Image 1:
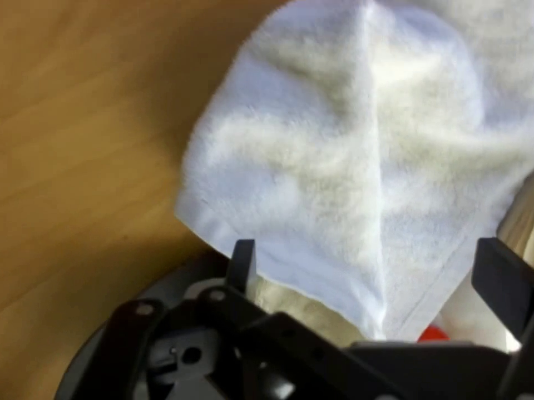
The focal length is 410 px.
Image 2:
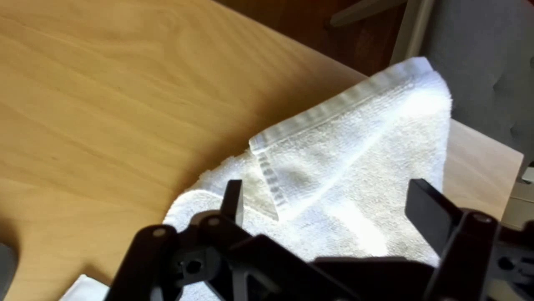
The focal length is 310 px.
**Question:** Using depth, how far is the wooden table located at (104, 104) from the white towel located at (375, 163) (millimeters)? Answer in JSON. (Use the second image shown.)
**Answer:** {"answer_mm": 182}

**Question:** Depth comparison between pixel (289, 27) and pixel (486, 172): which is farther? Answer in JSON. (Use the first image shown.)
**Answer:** {"answer": "pixel (486, 172)"}

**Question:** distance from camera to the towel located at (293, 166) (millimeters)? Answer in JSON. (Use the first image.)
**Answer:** {"answer_mm": 208}

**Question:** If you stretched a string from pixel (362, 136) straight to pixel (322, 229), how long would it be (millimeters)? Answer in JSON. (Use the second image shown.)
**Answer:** {"answer_mm": 78}

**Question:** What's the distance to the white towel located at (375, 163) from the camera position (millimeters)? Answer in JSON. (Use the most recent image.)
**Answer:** {"answer_mm": 217}

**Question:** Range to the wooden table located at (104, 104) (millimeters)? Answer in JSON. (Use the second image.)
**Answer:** {"answer_mm": 187}

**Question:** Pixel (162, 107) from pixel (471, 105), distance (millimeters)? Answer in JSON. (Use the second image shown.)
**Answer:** {"answer_mm": 650}

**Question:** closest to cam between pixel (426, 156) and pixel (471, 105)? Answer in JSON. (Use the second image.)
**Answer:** {"answer": "pixel (426, 156)"}

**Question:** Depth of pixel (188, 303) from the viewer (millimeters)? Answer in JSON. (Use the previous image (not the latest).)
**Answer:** {"answer_mm": 120}

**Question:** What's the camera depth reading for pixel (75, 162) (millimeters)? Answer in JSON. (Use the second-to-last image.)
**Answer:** {"answer_mm": 221}

